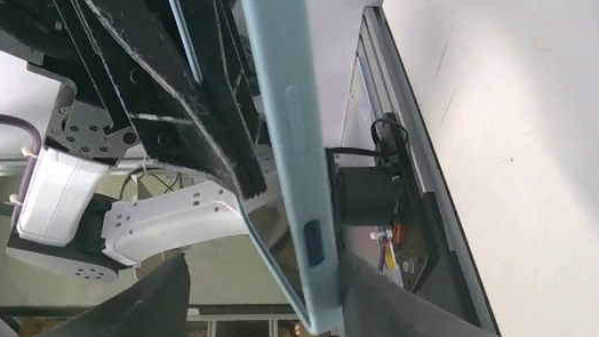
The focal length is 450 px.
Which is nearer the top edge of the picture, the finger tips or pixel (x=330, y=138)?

pixel (x=330, y=138)

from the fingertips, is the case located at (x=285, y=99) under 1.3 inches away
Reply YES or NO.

NO

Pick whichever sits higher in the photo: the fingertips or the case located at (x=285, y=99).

the case located at (x=285, y=99)

